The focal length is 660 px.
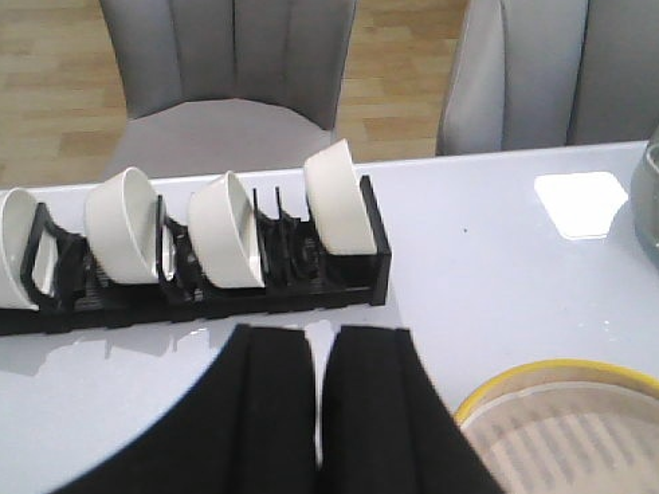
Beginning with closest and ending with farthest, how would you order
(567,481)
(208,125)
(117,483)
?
(117,483)
(567,481)
(208,125)

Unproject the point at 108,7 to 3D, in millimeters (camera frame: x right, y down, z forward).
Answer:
(-441, -477, 1298)

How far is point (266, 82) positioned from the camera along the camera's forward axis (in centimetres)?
147.5

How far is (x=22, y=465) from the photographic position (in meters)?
0.55

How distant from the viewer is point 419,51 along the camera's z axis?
281.1 cm

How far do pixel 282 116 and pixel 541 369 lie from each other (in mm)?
1092

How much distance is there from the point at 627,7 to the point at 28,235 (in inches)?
34.72

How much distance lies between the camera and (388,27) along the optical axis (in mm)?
2961

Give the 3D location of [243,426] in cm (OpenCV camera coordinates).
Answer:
(-1.1, 2.3, 8.7)

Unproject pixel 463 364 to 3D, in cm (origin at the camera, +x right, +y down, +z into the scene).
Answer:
(12.8, 11.2, 63.3)

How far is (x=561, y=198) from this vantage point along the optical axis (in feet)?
2.66

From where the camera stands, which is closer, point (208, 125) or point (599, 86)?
point (599, 86)

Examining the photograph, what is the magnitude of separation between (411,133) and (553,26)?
4.639 ft

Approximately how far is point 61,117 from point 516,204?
2.05 metres

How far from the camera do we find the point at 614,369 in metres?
0.48

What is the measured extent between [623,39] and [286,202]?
602 mm

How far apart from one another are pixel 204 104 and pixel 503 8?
77.1cm

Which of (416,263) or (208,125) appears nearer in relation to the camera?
(416,263)

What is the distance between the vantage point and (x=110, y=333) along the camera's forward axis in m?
0.65

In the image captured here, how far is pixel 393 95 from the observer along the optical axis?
2560mm

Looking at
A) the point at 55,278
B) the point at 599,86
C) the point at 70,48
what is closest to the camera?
the point at 55,278

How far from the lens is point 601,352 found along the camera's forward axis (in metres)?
0.65
